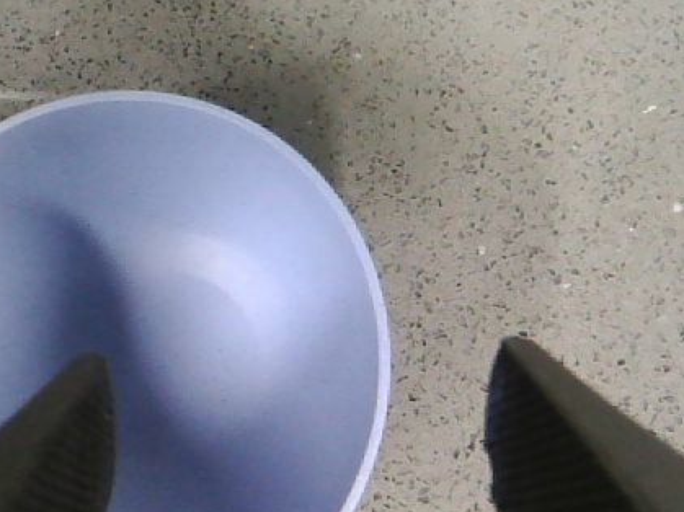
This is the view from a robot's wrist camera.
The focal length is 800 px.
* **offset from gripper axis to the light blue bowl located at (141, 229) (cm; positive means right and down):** (-6, 4)
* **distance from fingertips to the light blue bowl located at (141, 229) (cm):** 18
